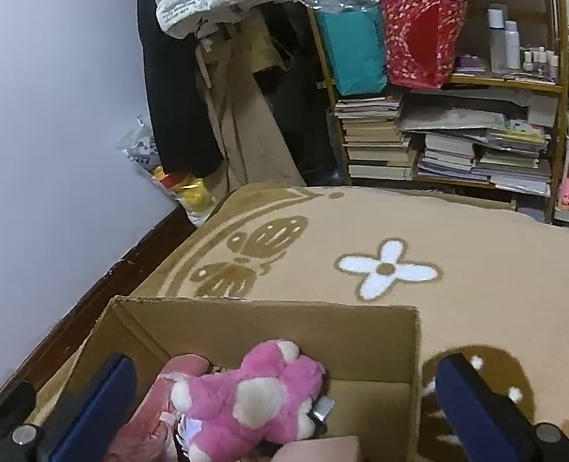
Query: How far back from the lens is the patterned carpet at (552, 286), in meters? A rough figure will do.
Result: Looks like 0.30 m.
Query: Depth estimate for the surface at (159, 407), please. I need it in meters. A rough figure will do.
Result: Estimated at 0.26 m.
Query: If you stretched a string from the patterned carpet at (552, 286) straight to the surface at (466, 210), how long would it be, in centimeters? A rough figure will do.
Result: I'd say 16 cm.
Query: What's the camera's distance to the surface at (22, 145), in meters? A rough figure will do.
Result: I'd say 0.85 m.
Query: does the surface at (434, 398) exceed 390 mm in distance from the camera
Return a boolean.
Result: False
